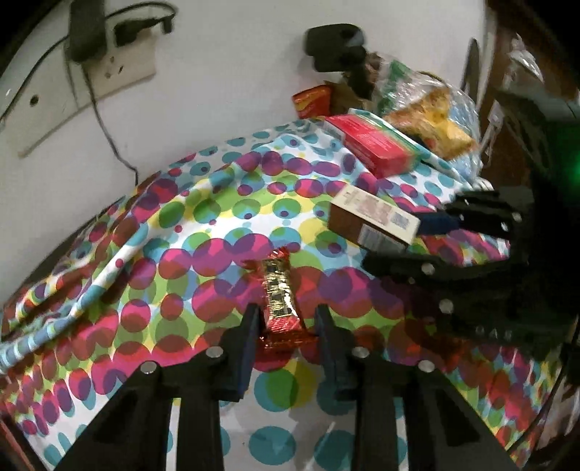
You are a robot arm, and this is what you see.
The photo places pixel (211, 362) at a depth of sixty-eight millimetres.
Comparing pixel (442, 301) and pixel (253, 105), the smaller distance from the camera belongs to pixel (442, 301).
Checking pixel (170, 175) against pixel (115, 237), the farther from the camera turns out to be pixel (170, 175).
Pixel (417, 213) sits one hundred forty-three millimetres from the camera.
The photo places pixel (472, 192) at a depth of one hundred twenty-six millimetres.
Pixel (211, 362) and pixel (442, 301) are one hundred one millimetres apart.
